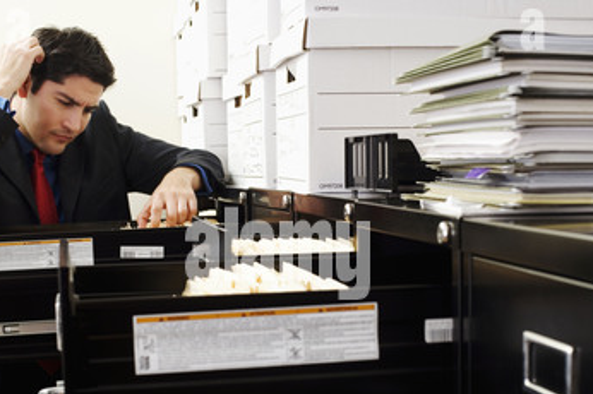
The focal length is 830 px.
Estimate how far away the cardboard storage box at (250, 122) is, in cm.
186.7
